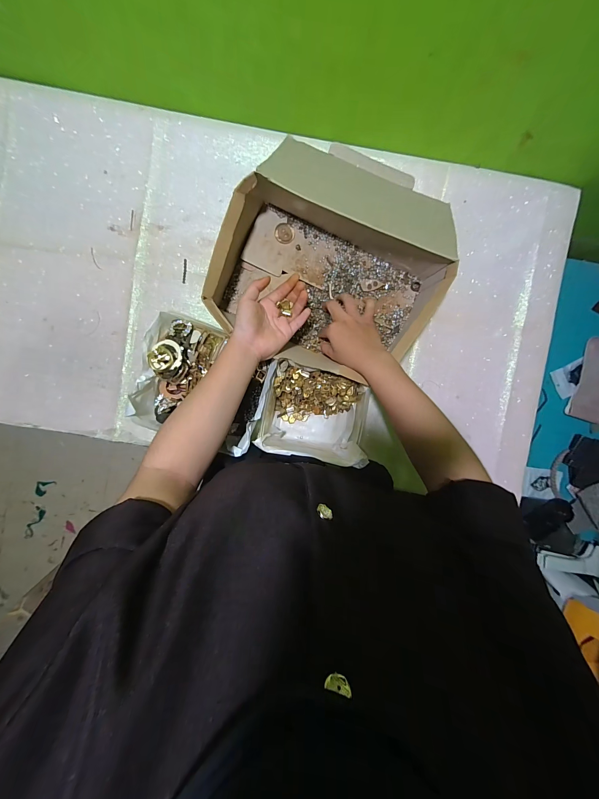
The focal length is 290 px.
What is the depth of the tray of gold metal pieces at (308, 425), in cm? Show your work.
Edges: (256, 433), (368, 462)
Real span ≈ 20.2 cm
Span in pixels = √((368 − 256)² + (462 − 433)²) = 116 px
Distance = focal length × real span ÷ span in pixels = 290 × 20.2 ÷ 116 = 50.5 cm
